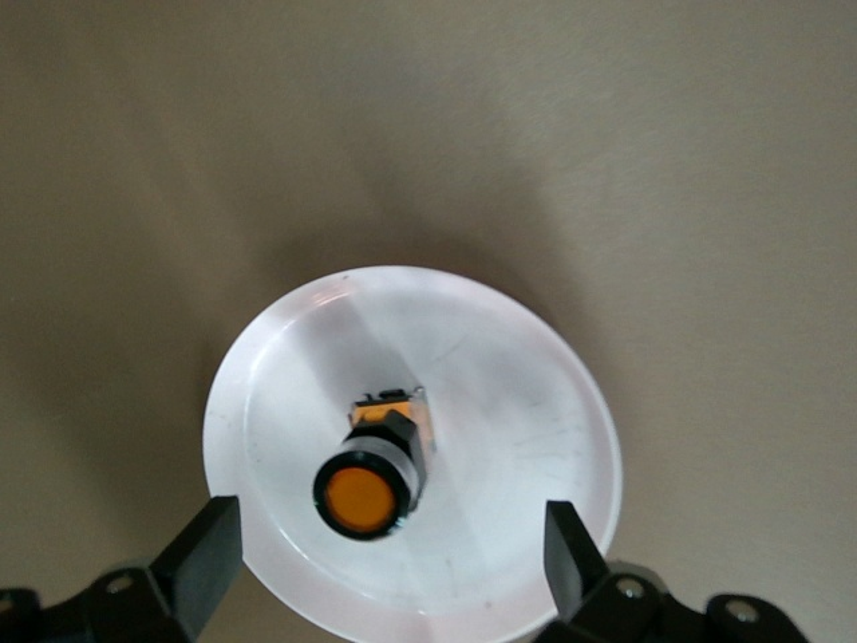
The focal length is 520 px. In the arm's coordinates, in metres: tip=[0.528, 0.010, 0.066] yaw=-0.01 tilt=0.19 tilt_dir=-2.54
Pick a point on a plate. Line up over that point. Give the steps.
Plate: at (525, 434)
Where the gripper would land: (408, 482)
Gap right in the image ≈ 0.042 m
Gap up in the image ≈ -0.006 m (as if seen from straight overhead; perspective puts the point's pixel above the landing spot)
Image right, in the arm's axes = (cos(yaw), sin(yaw)) = (cos(-0.01), sin(-0.01)) = (1.000, -0.010)
Image up, in the arm's axes = (-sin(yaw), cos(yaw)) = (0.010, 1.000)
Move = gap right * image right + gap up * image up = 0.042 * (1.000, -0.010) + (-0.006) * (0.010, 1.000) = (0.042, -0.006) m
New position = tip + move = (0.528, 0.010) + (0.042, -0.006) = (0.570, 0.004) m
Length of the move = sqrt(0.042^2 + (-0.006)^2) = 0.042 m
Lined up before moving (within 0.02 m)? 0.042 >= 0.02, so no
